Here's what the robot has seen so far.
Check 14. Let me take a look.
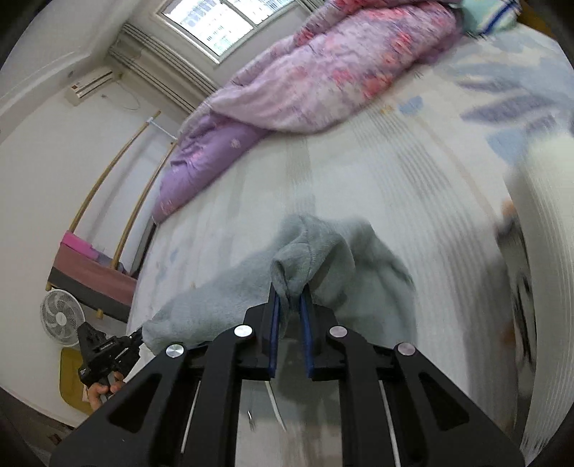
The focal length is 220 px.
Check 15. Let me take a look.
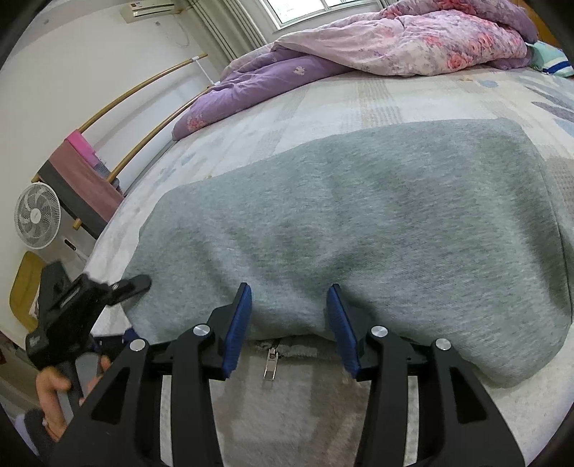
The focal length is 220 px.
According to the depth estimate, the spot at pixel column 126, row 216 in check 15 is 56.0 centimeters from the camera.
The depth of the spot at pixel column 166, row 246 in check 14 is 84.1 centimeters.
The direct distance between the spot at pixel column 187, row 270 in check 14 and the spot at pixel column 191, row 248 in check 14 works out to 7.4 centimeters.
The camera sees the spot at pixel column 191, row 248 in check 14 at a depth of 66.0 centimeters.
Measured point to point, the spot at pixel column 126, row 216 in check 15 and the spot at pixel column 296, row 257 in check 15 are 66.4 centimeters apart.
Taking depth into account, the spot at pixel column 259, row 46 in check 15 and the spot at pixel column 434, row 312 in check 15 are 323.5 centimeters apart.
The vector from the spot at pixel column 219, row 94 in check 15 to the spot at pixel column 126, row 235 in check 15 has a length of 66.7 centimeters.
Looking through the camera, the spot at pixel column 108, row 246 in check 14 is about 146.5 centimeters away.
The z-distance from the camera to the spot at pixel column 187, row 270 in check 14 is 61.9 centimeters.
